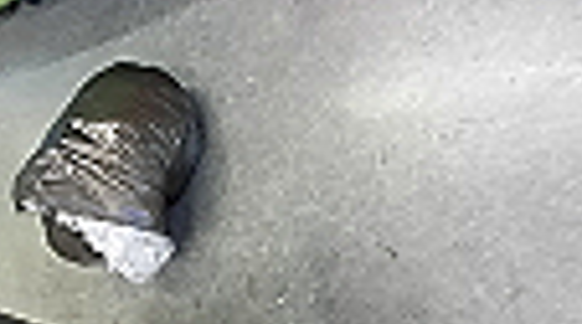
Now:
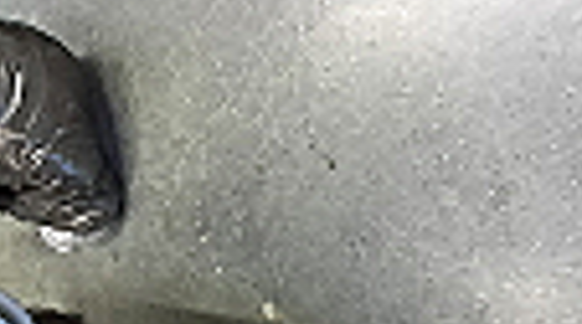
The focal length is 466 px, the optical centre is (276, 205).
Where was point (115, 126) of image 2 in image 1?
[212, 204]
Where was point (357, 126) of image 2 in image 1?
[415, 232]
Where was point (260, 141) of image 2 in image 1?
[337, 232]
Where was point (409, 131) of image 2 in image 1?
[453, 241]
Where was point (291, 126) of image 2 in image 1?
[363, 224]
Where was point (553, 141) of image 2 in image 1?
[551, 262]
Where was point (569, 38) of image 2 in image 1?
[563, 198]
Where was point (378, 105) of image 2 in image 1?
[431, 220]
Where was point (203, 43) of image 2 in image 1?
[298, 155]
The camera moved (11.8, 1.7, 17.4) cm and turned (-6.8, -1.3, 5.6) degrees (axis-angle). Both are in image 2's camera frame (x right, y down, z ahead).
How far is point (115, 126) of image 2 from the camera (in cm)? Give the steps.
Same point in image 1: (212, 204)
Lens distortion: small
With the camera's turn undone = (212, 204) rotated by (6.8, 1.3, -5.6) degrees = (220, 154)
Disparity in x = 220 - 115 = 105 px
Pixels from centre = 220 - 276 = -56 px
Depth = (focal length * move right - pixels from centre * move ahead) / disparity = (466 * 11.8 - (-56) * 17.4) / 105 = (5498.8 - (-974.4)) / 105 = 6473.2 / 105 = 61.6 cm
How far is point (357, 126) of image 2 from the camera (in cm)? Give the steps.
Same point in image 1: (415, 232)
Lens distortion: small
With the camera's turn undone = (415, 232) rotated by (6.8, 1.3, -5.6) degrees = (426, 162)
Disparity in x = 426 - 357 = 69 px
Pixels from centre = 426 - 276 = 150 px
Depth = (focal length * move right - pixels from centre * move ahead) / disparity = (466 * 11.8 - 150 * 17.4) / 69 = (5498.8 - 2610) / 69 = 2888.8 / 69 = 41.9 cm
